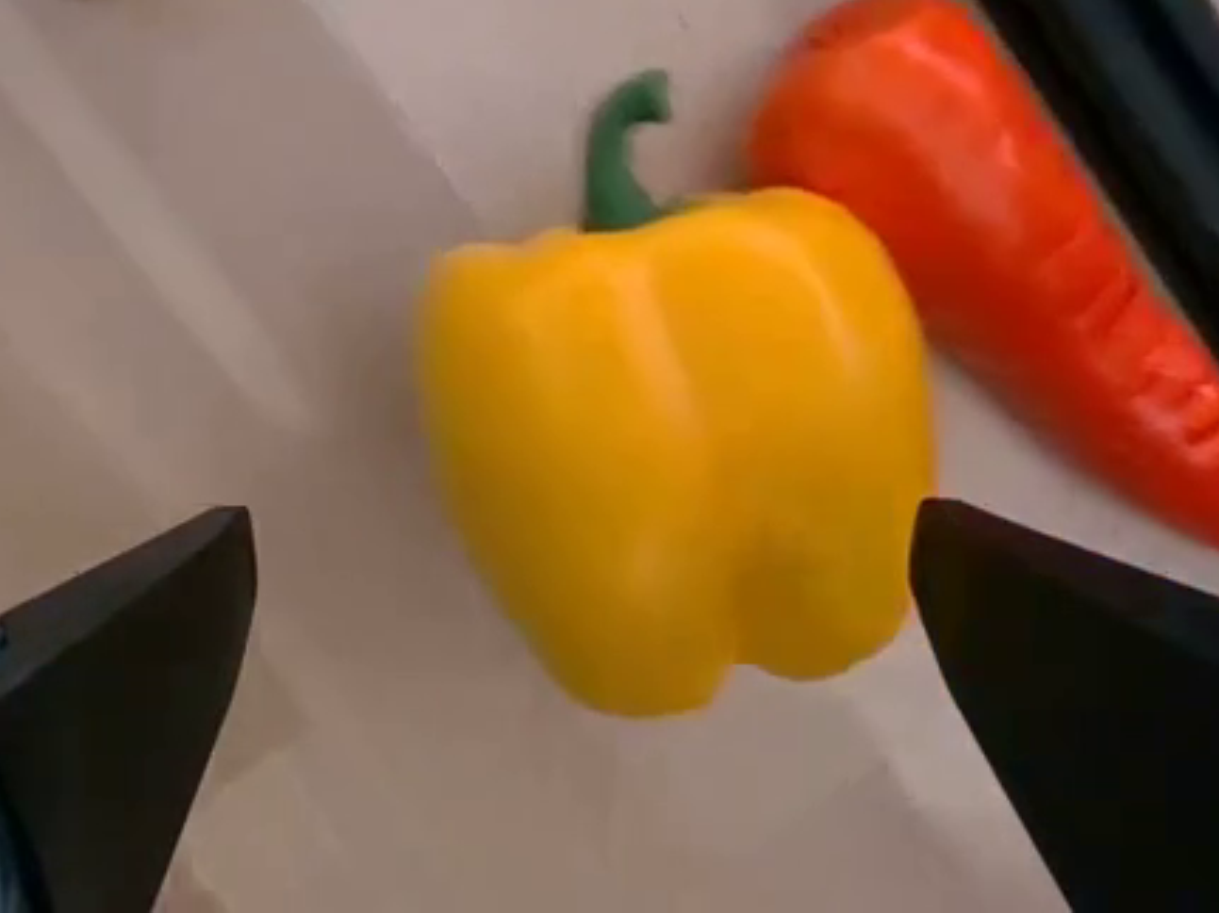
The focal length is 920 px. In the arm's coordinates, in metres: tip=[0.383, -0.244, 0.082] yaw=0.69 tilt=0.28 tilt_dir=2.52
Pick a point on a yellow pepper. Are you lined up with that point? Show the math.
Yellow pepper: pixel (671, 371)
Where the gripper would land: (570, 542)
Error right in the picture ≈ 0.013 m
Error up in the picture ≈ 0.023 m
Picture right, in the arm's axes = (cos(yaw), sin(yaw)) = (cos(0.69), sin(0.69)) = (0.771, 0.637)
Picture up, in the arm's axes = (-sin(yaw), cos(yaw)) = (-0.637, 0.771)
Move = error right × picture right + error up × picture up = 0.013 × (0.771, 0.637) + 0.023 × (-0.637, 0.771) = (-0.005, 0.026) m
New position = tip + move = (0.383, -0.244) + (-0.005, 0.026) = (0.378, -0.218) m
Length of the move = √((-0.005)² + 0.026²) = 0.026 m
Lined up (within 0.02 m)? 0.026 ≥ 0.02, so no
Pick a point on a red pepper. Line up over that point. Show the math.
Red pepper: pixel (903, 131)
Where the gripper would land: (570, 542)
Error right in the picture ≈ 0.051 m
Error up in the picture ≈ 0.058 m
Picture right, in the arm's axes = (cos(yaw), sin(yaw)) = (cos(0.69), sin(0.69)) = (0.771, 0.637)
Picture up, in the arm's axes = (-sin(yaw), cos(yaw)) = (-0.637, 0.771)
Move = error right × picture right + error up × picture up = 0.051 × (0.771, 0.637) + 0.058 × (-0.637, 0.771) = (0.002, 0.077) m
New position = tip + move = (0.383, -0.244) + (0.002, 0.077) = (0.385, -0.167) m
Length of the move = √(0.002² + 0.077²) = 0.077 m
Lined up before moving (within 0.02 m)? 0.077 ≥ 0.02, so no
